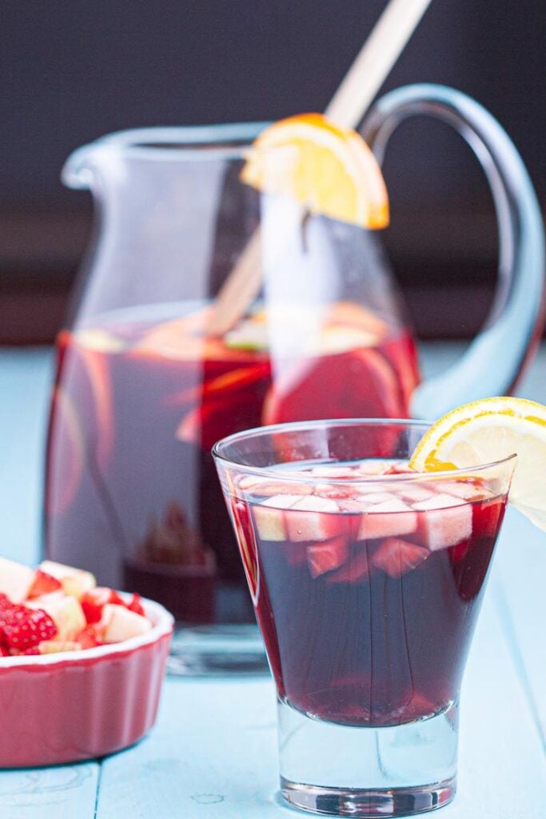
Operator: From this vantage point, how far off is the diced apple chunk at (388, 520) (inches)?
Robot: 26.0 in.
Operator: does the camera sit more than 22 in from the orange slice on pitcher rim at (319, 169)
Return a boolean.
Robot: True
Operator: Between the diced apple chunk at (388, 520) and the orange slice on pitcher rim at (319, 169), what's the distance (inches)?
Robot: 7.8 in.
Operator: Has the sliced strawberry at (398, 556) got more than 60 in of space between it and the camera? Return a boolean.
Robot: False
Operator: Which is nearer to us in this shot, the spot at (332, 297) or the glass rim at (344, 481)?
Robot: The glass rim at (344, 481).
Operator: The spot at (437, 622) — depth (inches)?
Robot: 26.7 in.
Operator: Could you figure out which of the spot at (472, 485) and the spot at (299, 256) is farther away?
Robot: The spot at (299, 256).
